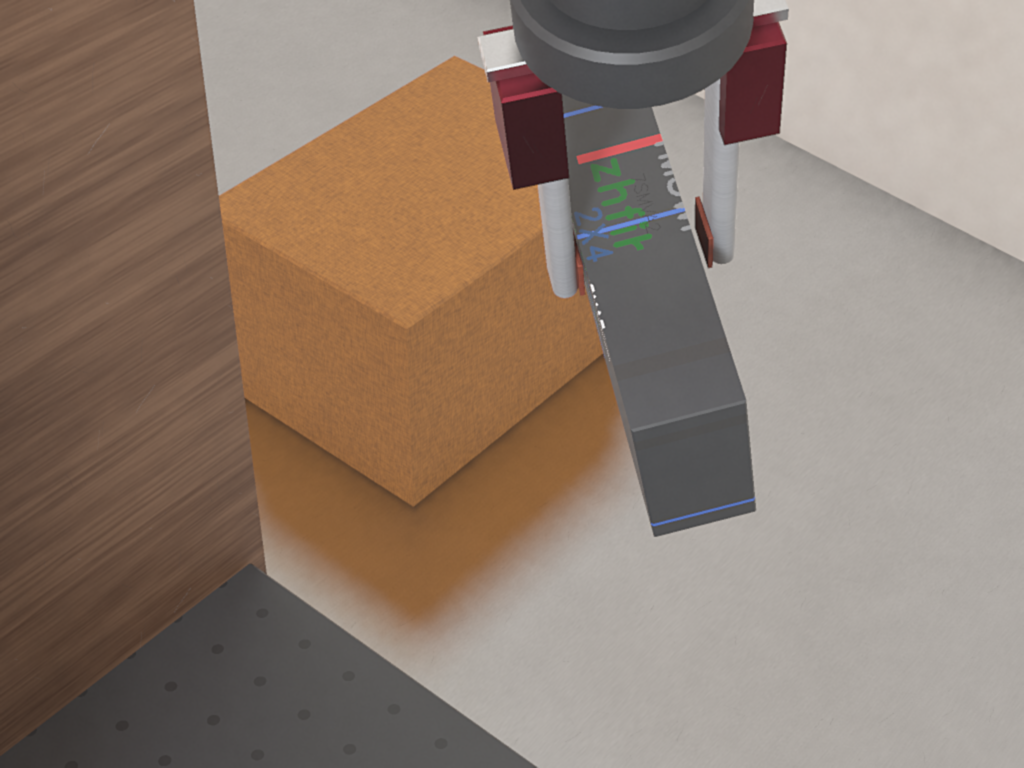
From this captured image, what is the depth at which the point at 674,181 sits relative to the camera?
24.50 inches

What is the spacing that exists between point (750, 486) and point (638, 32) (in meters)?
0.199

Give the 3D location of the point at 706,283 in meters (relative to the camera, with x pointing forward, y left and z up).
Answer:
(0.597, -0.069, 0.036)

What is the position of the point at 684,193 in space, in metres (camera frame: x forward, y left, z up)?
(2.888, -0.297, 0.328)

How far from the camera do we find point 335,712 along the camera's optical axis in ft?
2.992

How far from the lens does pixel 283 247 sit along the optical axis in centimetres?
222.1

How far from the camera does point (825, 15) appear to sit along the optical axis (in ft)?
9.215

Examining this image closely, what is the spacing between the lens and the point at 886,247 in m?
2.783

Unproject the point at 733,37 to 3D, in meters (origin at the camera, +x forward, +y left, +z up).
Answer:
(0.503, -0.067, 0.104)

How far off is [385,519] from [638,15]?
1859mm

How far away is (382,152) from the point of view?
2.387 meters

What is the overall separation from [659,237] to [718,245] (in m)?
0.028

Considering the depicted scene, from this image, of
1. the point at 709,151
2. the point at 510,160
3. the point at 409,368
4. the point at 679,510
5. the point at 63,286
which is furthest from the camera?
the point at 409,368

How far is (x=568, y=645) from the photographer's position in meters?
2.152

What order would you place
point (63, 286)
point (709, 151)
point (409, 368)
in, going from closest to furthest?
point (709, 151) < point (63, 286) < point (409, 368)

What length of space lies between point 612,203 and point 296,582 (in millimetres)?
1668

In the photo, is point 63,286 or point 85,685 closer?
point 63,286

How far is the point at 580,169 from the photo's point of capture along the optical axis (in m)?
0.632

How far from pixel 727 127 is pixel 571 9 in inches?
3.48

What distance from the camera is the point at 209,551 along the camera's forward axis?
953 mm

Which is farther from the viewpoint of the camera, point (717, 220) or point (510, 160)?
point (717, 220)

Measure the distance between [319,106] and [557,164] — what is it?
101.53 inches
